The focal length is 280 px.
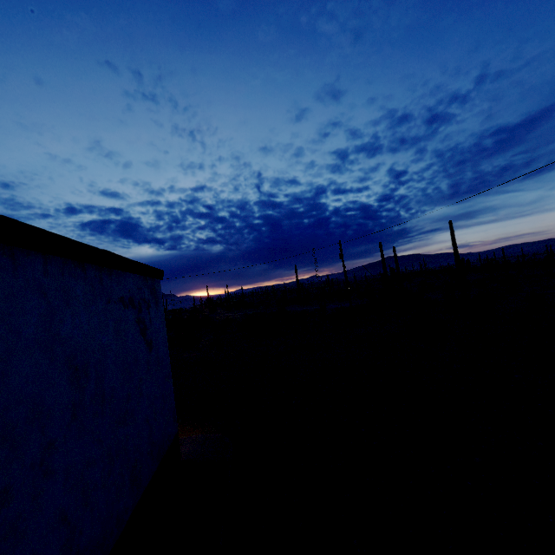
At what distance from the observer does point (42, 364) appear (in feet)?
10.1

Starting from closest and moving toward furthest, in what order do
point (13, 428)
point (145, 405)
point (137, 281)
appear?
point (13, 428), point (145, 405), point (137, 281)

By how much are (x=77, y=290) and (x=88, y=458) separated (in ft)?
7.24

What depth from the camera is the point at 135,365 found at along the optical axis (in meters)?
5.35

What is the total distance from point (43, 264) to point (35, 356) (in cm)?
106

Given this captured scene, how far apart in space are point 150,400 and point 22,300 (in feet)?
12.2

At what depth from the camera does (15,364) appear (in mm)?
2719

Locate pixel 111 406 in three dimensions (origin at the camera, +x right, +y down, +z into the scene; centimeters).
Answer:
(-258, 200, 431)

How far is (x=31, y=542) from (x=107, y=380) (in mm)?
1924

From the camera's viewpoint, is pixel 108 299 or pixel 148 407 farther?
pixel 148 407

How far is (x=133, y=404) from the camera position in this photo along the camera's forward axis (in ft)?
16.5

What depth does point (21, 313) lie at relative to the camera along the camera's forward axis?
287 centimetres

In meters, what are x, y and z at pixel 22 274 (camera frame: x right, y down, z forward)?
(-2.72, -0.03, 2.95)

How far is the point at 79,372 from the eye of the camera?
3.66 meters

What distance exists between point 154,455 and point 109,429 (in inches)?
78.0

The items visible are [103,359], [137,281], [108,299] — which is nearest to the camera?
[103,359]

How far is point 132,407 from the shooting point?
16.3 ft

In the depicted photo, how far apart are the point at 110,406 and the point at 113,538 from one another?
1731 mm

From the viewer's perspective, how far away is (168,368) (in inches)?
285

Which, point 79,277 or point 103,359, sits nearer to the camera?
point 79,277

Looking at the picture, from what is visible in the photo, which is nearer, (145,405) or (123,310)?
(123,310)

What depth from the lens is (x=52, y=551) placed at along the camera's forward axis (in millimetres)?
2846

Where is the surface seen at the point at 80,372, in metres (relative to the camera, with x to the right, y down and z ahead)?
(-2.61, 1.26, 3.68)
